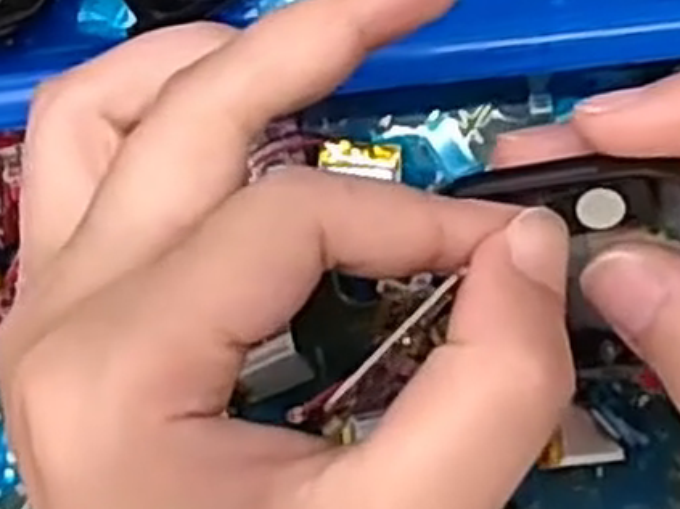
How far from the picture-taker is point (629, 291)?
0.181 meters

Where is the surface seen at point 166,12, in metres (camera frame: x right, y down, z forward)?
(-0.037, -0.052, 0.247)

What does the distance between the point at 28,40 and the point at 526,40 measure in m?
0.109

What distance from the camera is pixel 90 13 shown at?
25.8 centimetres

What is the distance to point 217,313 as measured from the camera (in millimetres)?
158

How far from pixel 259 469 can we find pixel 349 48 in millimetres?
65

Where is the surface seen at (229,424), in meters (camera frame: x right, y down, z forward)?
(-0.016, 0.023, 0.165)

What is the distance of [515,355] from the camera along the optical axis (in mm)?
165

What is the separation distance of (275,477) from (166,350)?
0.082 feet

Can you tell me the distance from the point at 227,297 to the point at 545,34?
126mm

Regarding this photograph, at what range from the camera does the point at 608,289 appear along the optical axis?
0.183 m

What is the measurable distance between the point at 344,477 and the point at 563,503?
0.378 ft

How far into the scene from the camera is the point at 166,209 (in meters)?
0.176

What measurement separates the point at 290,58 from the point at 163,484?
67 millimetres

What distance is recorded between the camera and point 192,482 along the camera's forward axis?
0.159m

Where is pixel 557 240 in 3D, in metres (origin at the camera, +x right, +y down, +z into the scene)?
(0.031, -0.002, 0.179)

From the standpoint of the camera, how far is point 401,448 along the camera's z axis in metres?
0.167

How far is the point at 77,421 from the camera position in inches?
5.98
